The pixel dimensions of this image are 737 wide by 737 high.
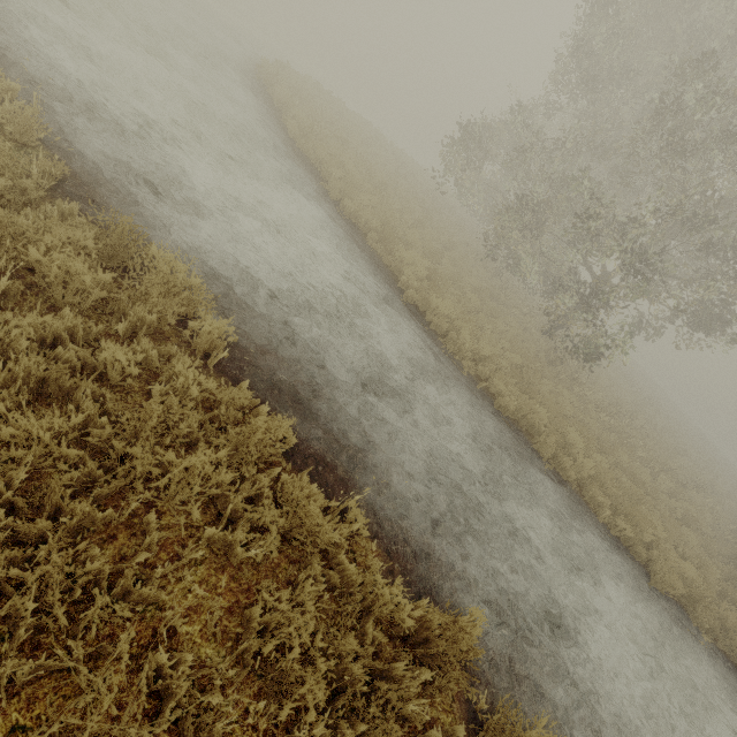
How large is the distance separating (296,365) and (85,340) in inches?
101

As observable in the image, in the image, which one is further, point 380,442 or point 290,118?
point 290,118

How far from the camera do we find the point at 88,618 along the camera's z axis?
7.41 ft

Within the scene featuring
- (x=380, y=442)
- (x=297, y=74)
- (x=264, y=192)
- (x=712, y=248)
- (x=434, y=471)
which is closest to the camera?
(x=380, y=442)

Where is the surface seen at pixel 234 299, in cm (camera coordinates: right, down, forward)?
(-204, -104, 560)

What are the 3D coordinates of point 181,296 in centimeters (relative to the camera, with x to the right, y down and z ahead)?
(-211, -81, 415)

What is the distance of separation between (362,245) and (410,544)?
8.43 m

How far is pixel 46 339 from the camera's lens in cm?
328

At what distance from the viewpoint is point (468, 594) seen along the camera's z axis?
15.8ft

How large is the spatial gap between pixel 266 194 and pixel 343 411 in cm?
644

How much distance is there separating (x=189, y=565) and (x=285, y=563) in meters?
0.87

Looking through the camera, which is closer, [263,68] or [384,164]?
[263,68]

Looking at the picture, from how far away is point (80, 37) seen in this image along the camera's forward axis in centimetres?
813

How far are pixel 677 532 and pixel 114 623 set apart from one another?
45.1 ft

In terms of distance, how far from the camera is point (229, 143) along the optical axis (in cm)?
967

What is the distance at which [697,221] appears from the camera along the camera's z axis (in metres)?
11.1

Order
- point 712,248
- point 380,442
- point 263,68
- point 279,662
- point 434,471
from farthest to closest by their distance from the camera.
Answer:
point 263,68 > point 712,248 > point 434,471 > point 380,442 > point 279,662

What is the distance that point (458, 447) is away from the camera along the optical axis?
709 centimetres

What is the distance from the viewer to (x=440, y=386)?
823cm

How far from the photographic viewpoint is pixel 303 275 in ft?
24.8

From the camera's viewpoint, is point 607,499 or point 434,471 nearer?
point 434,471

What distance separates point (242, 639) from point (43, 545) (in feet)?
5.24

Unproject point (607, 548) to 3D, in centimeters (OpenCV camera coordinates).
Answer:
(540, 407, 832)
